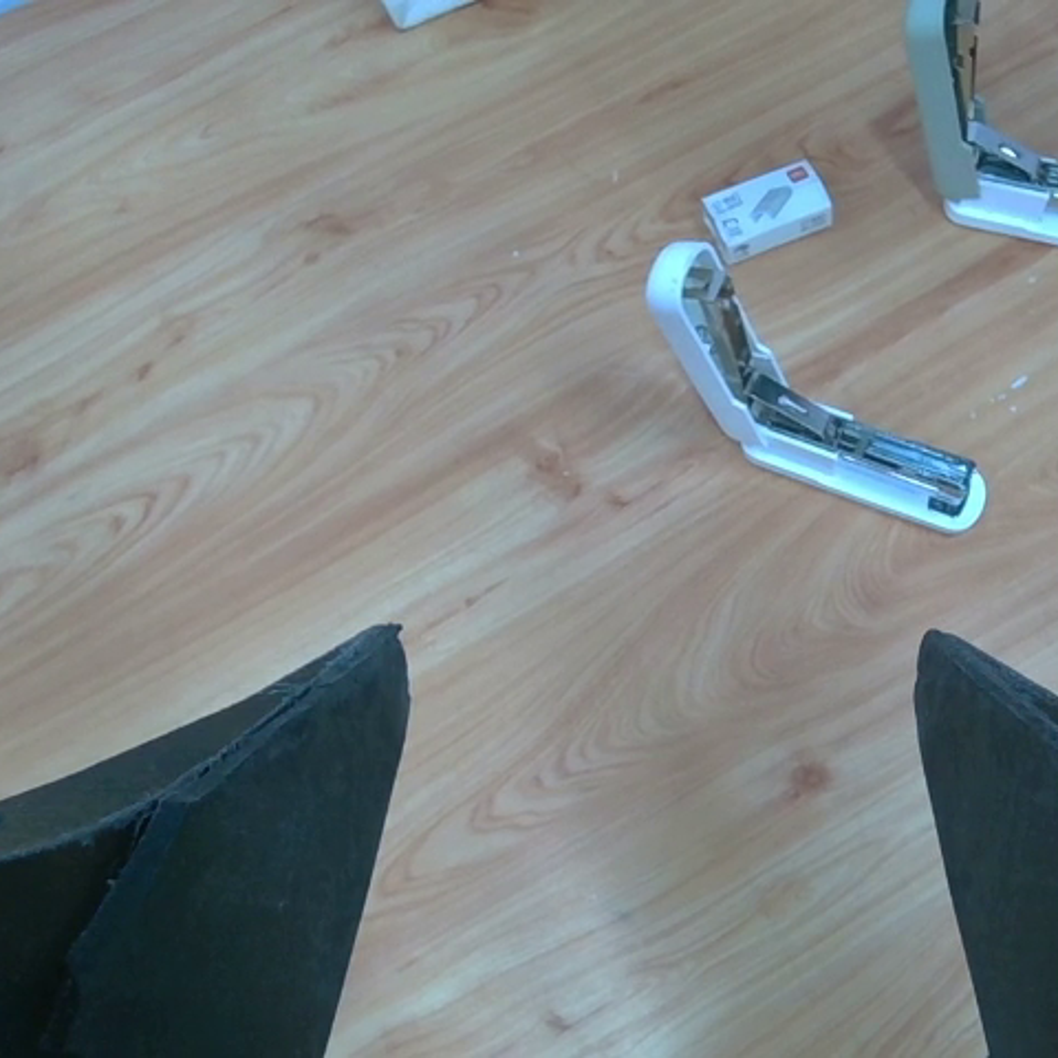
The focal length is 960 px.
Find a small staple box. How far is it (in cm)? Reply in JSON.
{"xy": [770, 210], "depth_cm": 44.2}
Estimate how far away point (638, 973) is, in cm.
35.6
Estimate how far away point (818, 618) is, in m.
0.395
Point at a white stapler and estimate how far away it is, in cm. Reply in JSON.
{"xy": [803, 439], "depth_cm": 39.1}
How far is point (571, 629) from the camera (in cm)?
40.0
